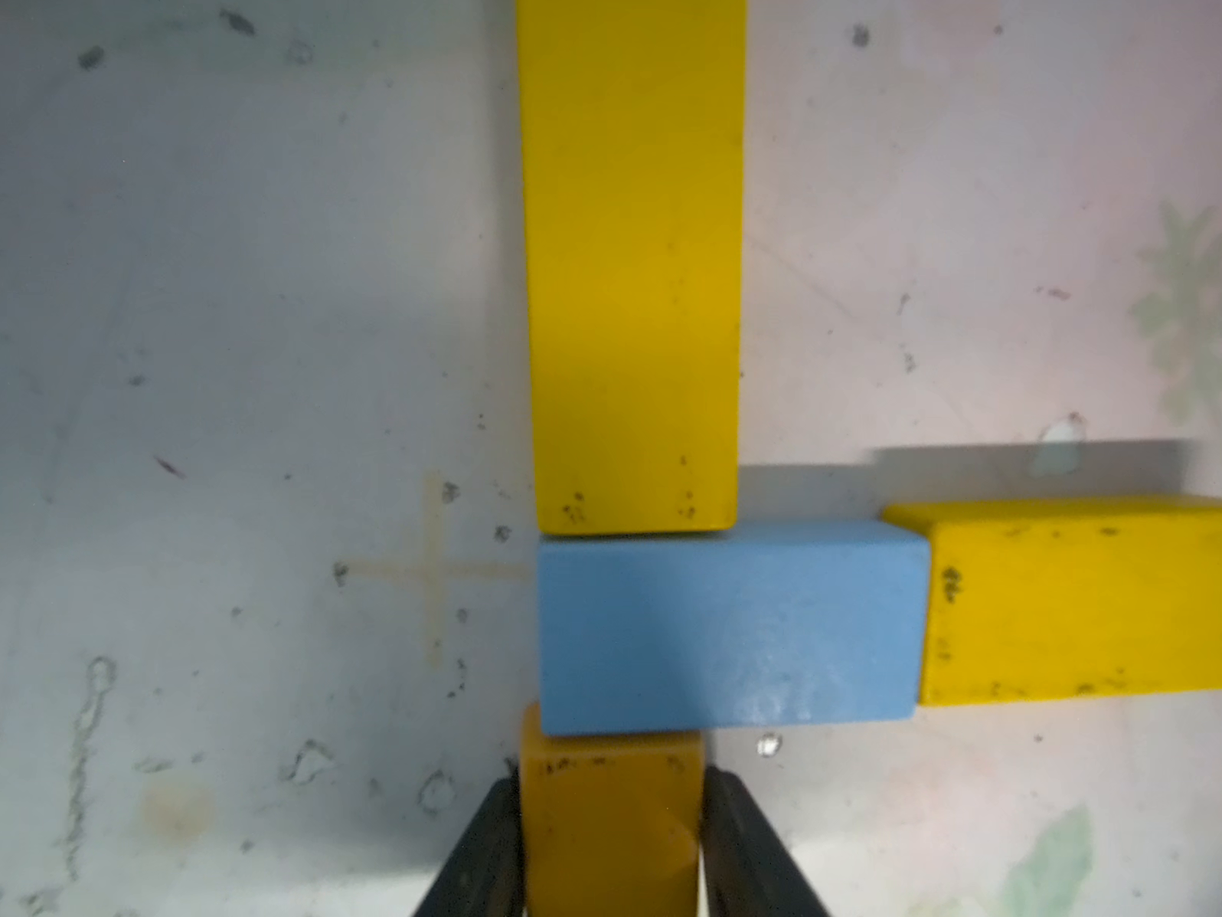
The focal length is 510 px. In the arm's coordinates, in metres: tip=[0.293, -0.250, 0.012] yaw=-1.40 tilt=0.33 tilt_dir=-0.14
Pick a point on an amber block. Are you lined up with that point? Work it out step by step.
Amber block: pixel (612, 833)
Spot straight below the gripper: (617, 778)
Error right in the image ≈ -0.002 m
Error up in the image ≈ 0.003 m
Image right, in the arm's axes = (cos(yaw), sin(yaw)) = (cos(-1.40), sin(-1.40)) = (0.170, -0.985)
Image up, in the arm's axes = (-sin(yaw), cos(yaw)) = (0.985, 0.170)
Move = error right × image right + error up × image up = -0.002 × (0.170, -0.985) + 0.003 × (0.985, 0.170) = (0.003, 0.002) m
Target = tip + move = (0.293, -0.250) + (0.003, 0.002) = (0.296, -0.248) m
Length of the move = √(0.003² + 0.002²) = 0.004 m
Lined up (within 0.02 m)? 0.004 < 0.02, so yes
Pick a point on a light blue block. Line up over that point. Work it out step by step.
Light blue block: pixel (726, 627)
Spot straight below the gripper: (617, 778)
Error right in the image ≈ 0.014 m
Error up in the image ≈ 0.034 m
Image right, in the arm's axes = (cos(yaw), sin(yaw)) = (cos(-1.40), sin(-1.40)) = (0.170, -0.985)
Image up, in the arm's axes = (-sin(yaw), cos(yaw)) = (0.985, 0.170)
Move = error right × image right + error up × image up = 0.014 × (0.170, -0.985) + 0.034 × (0.985, 0.170) = (0.036, -0.008) m
Target = tip + move = (0.293, -0.250) + (0.036, -0.008) = (0.329, -0.258) m
Length of the move = √(0.036² + (-0.008)²) = 0.037 m
Lined up already (within 0.02 m)? 0.037 ≥ 0.02, so no
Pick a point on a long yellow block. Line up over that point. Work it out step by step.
Long yellow block: pixel (632, 261)
Spot straight below the gripper: (617, 778)
Error right in the image ≈ 0.001 m
Error up in the image ≈ 0.081 m
Image right, in the arm's axes = (cos(yaw), sin(yaw)) = (cos(-1.40), sin(-1.40)) = (0.170, -0.985)
Image up, in the arm's axes = (-sin(yaw), cos(yaw)) = (0.985, 0.170)
Move = error right × image right + error up × image up = 0.001 × (0.170, -0.985) + 0.081 × (0.985, 0.170) = (0.080, 0.013) m
Target = tip + move = (0.293, -0.250) + (0.080, 0.013) = (0.373, -0.237) m
Length of the move = √(0.080² + 0.013²) = 0.081 m
Lined up already (within 0.02 m)? 0.081 ≥ 0.02, so no
